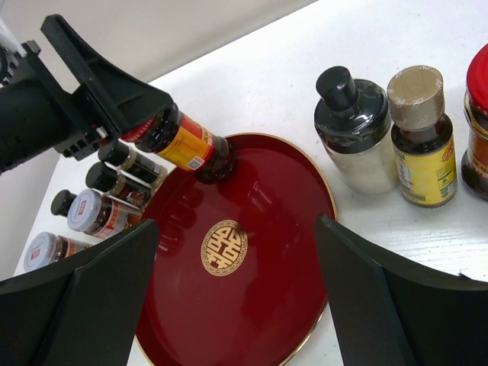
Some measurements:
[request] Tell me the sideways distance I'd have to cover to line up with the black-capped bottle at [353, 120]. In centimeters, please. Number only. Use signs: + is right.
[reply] +8.6
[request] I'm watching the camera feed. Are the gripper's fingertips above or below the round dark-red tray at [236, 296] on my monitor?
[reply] Above.
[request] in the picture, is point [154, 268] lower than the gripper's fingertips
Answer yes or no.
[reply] Yes.
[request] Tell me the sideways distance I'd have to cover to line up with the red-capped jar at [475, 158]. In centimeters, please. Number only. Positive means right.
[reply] +17.1
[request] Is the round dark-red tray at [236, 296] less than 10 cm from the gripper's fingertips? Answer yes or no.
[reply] No.
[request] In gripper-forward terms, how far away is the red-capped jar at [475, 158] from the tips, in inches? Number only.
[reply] 2.7
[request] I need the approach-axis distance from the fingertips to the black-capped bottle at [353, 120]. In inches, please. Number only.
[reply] 3.9
